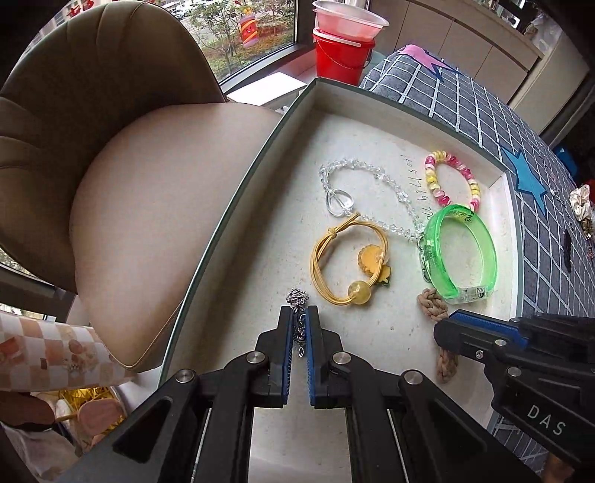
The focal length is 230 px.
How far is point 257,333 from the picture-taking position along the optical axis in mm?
126

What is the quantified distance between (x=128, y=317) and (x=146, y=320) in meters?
0.034

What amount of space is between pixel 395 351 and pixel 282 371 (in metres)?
0.085

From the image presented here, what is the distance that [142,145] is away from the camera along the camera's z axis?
1.072 ft

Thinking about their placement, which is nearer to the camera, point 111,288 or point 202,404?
point 202,404

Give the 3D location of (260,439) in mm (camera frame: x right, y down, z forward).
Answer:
(-25, 115, 107)

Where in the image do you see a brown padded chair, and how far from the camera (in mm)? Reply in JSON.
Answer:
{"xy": [130, 185], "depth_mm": 298}

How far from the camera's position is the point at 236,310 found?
130 mm

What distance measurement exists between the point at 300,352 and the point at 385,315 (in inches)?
2.23

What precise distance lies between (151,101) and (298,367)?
1.853 ft

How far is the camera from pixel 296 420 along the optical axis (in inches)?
4.38

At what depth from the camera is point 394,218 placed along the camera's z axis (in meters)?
0.152

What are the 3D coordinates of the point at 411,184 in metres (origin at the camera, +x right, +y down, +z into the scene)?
(0.089, -0.056, 0.163)

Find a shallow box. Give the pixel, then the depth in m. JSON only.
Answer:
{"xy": [286, 119], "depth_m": 0.139}

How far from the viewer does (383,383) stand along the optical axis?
0.069m

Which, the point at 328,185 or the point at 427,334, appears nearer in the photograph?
the point at 427,334

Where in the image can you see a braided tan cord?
(431,303)

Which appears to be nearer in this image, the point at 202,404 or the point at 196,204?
the point at 202,404

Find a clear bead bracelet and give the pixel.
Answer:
(349,171)

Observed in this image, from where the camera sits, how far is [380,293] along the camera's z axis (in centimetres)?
13.6

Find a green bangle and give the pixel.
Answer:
(487, 237)

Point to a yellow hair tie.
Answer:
[334, 256]

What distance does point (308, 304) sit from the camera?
0.434 ft
